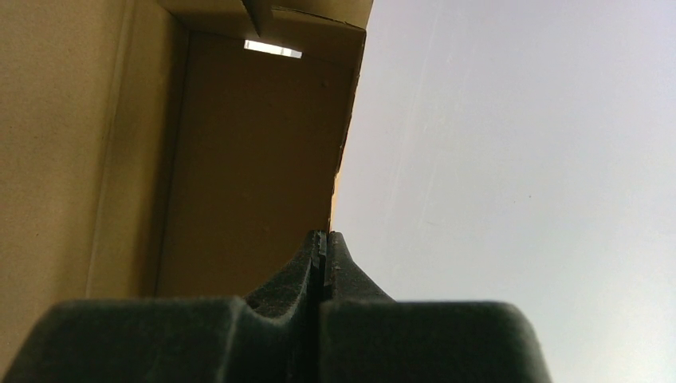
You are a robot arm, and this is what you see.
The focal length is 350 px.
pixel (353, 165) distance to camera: 64.6 centimetres
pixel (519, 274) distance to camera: 66.5 centimetres
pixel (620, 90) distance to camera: 60.4 centimetres
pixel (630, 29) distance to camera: 58.7 centimetres
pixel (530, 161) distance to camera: 62.9 centimetres
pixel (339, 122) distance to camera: 17.7 centimetres
